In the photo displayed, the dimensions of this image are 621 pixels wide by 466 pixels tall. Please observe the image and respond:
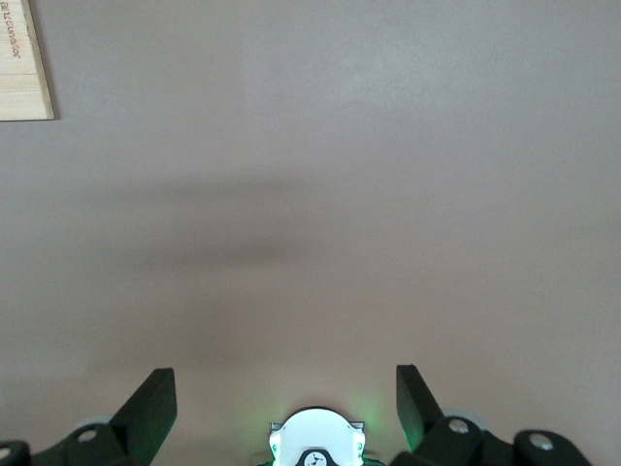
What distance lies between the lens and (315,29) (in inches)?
21.14

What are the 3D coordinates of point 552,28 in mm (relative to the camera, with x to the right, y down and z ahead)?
(341, -293, 529)

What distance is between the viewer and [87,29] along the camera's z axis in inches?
21.38

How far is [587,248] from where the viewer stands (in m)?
0.623

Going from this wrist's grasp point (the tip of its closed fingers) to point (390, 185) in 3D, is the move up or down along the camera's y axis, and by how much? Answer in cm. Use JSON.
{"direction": "up", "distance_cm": 13.7}

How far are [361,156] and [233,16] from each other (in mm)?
274

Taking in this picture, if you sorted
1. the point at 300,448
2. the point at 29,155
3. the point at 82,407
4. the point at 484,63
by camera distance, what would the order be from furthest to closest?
the point at 82,407 > the point at 300,448 > the point at 29,155 > the point at 484,63

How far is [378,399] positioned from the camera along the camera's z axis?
0.723m

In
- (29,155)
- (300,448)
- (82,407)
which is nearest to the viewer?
(29,155)

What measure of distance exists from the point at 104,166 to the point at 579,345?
882mm

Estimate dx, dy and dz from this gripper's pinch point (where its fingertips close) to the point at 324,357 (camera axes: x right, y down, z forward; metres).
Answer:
(0.033, 0.169, 0.534)

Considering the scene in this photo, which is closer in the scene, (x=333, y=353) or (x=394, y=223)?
(x=394, y=223)

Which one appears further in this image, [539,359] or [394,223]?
[539,359]

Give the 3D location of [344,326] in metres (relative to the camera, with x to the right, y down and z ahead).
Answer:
(0.058, 0.166, 0.677)

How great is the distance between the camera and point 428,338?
680 millimetres

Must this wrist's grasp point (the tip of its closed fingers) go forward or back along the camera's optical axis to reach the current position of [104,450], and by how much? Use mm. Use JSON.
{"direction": "back", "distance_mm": 67}

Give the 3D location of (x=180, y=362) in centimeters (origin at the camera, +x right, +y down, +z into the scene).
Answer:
(-25.0, 24.3, 70.8)

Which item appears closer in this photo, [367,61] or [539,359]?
[367,61]

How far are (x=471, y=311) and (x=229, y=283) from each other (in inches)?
16.88

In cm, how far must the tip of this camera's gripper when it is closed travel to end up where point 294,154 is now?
46.5

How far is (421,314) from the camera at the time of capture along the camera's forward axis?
26.22 inches

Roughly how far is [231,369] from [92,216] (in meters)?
0.369

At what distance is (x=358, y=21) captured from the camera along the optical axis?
53.2 centimetres

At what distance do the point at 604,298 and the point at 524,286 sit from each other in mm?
145

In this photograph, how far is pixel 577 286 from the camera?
643 mm

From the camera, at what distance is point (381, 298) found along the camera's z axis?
0.659 m

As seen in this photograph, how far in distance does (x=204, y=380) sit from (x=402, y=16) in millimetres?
705
